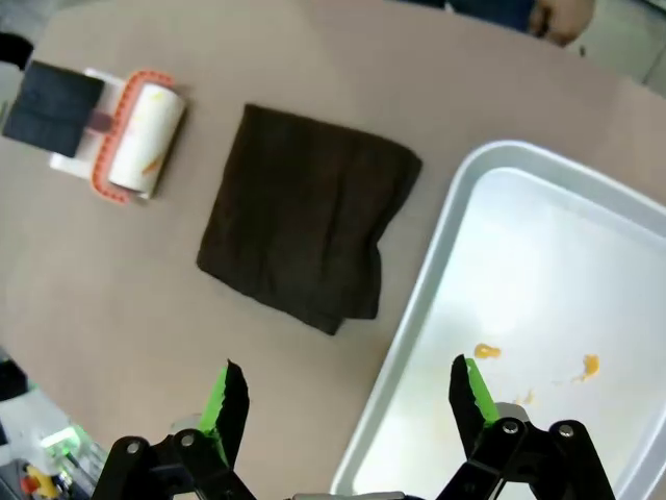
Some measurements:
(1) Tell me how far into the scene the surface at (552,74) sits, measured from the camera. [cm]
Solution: 27.9 cm
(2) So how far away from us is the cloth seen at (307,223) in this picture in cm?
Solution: 31.3 cm
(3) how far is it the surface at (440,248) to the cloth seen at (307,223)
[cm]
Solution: 11.0 cm
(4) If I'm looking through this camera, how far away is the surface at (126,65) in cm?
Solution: 40.3 cm
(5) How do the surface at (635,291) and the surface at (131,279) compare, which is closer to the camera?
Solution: the surface at (635,291)
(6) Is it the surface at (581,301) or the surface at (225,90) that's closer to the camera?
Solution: the surface at (581,301)
